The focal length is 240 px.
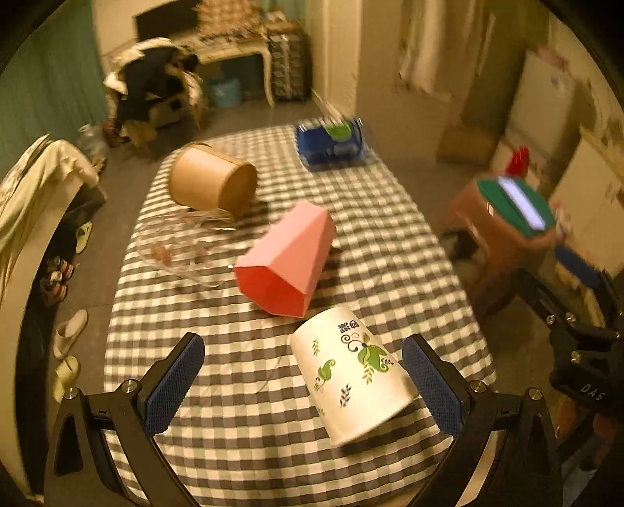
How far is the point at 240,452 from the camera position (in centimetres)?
14.0

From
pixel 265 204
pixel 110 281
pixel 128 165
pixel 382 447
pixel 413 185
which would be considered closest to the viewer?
pixel 382 447

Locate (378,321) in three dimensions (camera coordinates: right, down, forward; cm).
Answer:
(6.7, 4.9, 20.3)

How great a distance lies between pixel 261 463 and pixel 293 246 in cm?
17.3

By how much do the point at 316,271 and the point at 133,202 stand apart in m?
1.461

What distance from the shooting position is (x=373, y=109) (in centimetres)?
100.8

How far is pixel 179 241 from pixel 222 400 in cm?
19.2

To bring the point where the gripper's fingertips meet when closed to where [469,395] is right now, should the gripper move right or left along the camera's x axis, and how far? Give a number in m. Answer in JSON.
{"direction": "right", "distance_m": 0.057}

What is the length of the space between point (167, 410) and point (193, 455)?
0.129 m

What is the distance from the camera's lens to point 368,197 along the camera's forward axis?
0.978 ft

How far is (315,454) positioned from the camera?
0.141 metres

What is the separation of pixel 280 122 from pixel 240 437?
1916 mm

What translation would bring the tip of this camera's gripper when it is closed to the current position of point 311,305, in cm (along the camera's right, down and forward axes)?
(0.8, 0.0, 8.6)

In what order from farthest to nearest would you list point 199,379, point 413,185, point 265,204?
point 413,185, point 265,204, point 199,379

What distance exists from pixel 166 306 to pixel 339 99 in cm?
163.7

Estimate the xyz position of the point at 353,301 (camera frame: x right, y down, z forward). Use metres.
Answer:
(0.046, 0.031, 0.217)

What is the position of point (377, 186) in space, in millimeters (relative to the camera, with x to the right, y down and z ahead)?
(104, -113, 312)

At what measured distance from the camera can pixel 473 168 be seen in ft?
4.262

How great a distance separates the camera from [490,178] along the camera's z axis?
42.9 cm

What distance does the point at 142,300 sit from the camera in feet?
0.724

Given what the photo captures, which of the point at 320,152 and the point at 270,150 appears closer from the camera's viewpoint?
the point at 320,152

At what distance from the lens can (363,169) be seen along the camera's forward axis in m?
0.337

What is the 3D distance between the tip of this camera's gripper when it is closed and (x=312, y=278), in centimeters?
5.8

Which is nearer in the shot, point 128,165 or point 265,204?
point 265,204

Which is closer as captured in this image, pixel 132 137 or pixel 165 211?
pixel 165 211

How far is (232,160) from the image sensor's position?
0.239 metres

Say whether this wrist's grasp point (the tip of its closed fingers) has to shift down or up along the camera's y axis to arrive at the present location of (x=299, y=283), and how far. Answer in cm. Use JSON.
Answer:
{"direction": "up", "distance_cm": 2.3}
